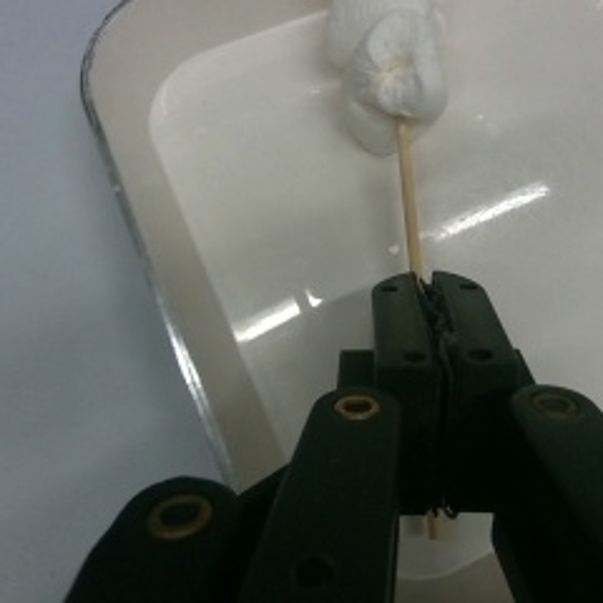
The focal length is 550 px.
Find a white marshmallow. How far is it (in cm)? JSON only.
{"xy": [393, 76], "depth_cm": 11.3}
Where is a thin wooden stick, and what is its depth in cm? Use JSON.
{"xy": [413, 252], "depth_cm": 12.2}
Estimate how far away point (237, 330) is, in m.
0.117
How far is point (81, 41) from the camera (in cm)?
14.9
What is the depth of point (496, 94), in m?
0.140
